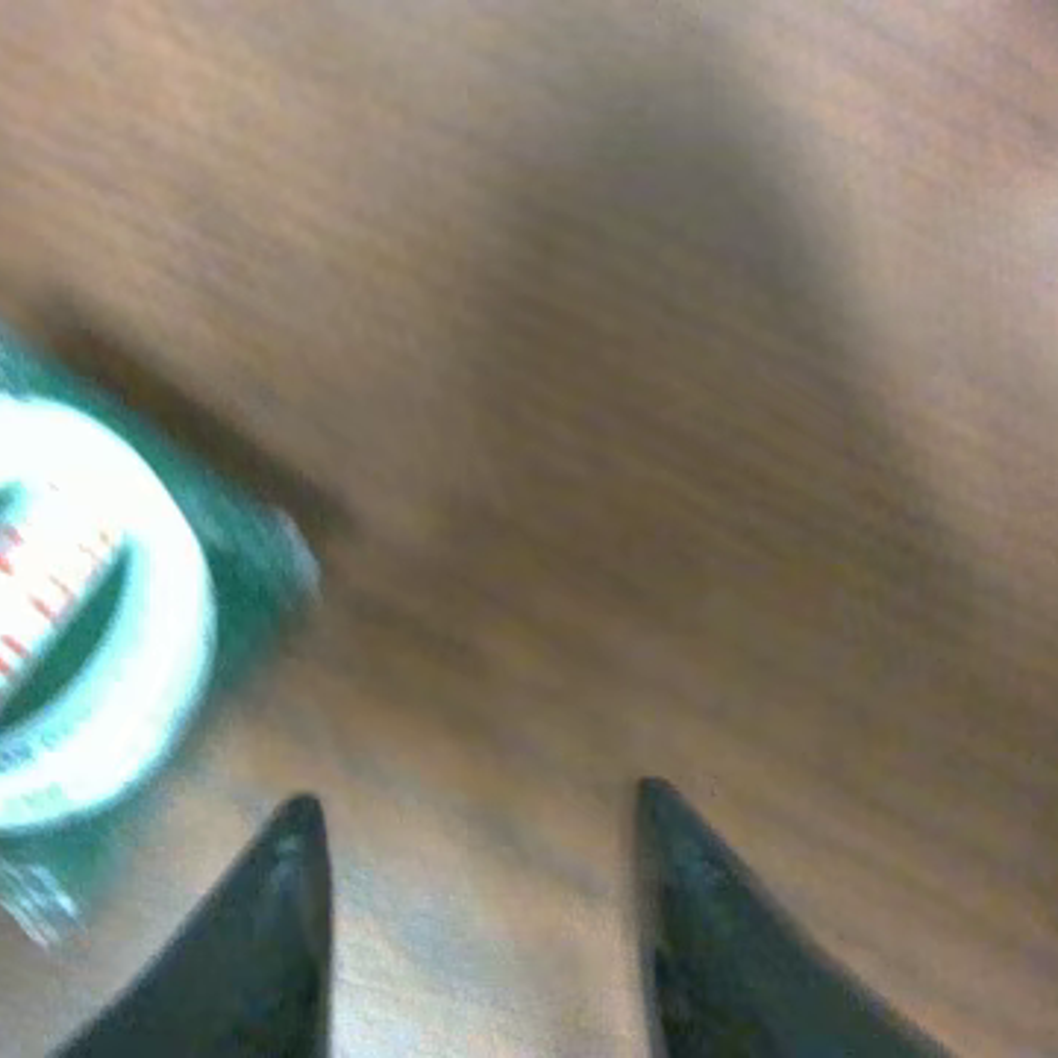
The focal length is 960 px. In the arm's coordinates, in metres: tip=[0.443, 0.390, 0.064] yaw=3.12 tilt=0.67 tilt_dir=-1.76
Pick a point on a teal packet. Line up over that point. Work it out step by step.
Teal packet: at (33, 589)
Spot straight below the gripper: (406, 823)
Error right in the picture ≈ -0.055 m
Error up in the picture ≈ 0.033 m
Picture right, in the arm's axes = (cos(yaw), sin(yaw)) = (cos(3.12), sin(3.12)) = (-1.000, 0.022)
Picture up, in the arm's axes = (-sin(yaw), cos(yaw)) = (-0.022, -1.000)
Move = error right * picture right + error up * picture up = -0.055 * (-1.000, 0.022) + 0.033 * (-0.022, -1.000) = (0.054, -0.034) m
Target = tip + move = (0.443, 0.390) + (0.054, -0.034) = (0.497, 0.356) m
Length of the move = sqrt(0.054^2 + (-0.034)^2) = 0.064 m
Already lined up (within 0.02 m)? 0.064 >= 0.02, so no
